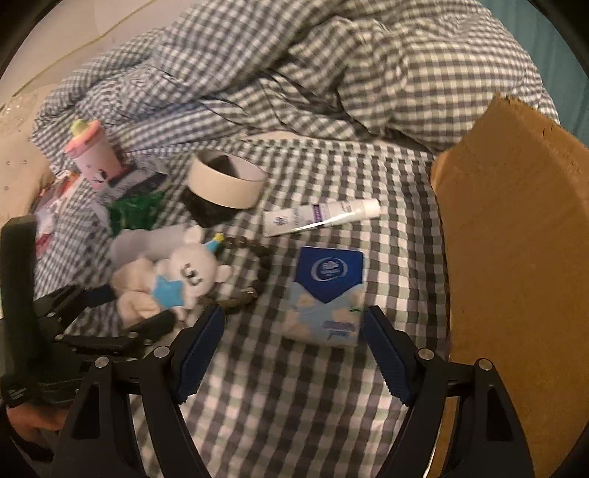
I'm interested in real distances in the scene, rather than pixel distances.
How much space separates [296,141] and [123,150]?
1.223ft

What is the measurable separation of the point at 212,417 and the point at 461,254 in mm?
216

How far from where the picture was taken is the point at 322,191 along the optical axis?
245 millimetres

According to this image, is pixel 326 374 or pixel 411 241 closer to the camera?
pixel 326 374

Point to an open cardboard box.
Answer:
(515, 257)

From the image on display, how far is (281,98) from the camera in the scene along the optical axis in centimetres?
29.5

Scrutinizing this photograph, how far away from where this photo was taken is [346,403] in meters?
0.13

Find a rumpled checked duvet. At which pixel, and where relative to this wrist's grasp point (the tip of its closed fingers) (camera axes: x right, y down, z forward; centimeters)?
(313,74), offset (2.4, -26.5, 10.7)

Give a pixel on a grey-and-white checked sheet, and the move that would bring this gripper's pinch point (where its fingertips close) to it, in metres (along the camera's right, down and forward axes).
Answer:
(295, 405), offset (-0.001, 0.077, 0.005)

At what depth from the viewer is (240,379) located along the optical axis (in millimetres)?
148

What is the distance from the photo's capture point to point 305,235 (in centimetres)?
21.4

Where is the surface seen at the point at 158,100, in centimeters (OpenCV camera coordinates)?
(-22.9, -24.6, 27.3)

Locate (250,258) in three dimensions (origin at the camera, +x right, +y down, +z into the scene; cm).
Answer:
(-4.1, 1.1, 20.9)

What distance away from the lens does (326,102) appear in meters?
0.28

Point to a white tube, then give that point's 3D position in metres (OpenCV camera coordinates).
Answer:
(320,217), at (0.025, -0.028, 0.214)

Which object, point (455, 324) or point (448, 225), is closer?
point (455, 324)

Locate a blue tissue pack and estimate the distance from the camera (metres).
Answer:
[326, 294], 0.157 metres

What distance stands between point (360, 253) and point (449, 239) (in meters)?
0.07

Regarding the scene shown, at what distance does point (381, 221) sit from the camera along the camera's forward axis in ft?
0.70

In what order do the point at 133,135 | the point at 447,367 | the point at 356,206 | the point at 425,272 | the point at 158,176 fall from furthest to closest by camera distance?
the point at 133,135 → the point at 158,176 → the point at 356,206 → the point at 425,272 → the point at 447,367

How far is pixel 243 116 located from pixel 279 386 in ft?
1.18

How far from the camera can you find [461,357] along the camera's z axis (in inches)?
3.47
